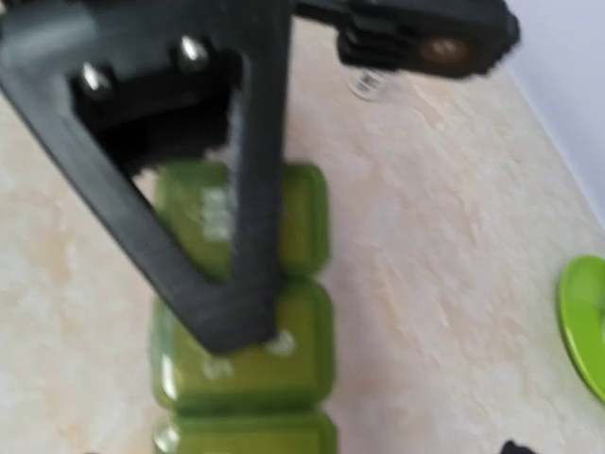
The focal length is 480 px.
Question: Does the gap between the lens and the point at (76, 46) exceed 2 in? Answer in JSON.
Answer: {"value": true}

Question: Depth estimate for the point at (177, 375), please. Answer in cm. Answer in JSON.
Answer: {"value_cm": 10.0}

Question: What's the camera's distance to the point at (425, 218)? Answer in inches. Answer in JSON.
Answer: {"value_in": 14.3}

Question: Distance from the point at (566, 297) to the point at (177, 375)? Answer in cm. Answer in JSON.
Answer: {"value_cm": 37.3}

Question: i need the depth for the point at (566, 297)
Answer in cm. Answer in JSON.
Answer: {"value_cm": 37.3}

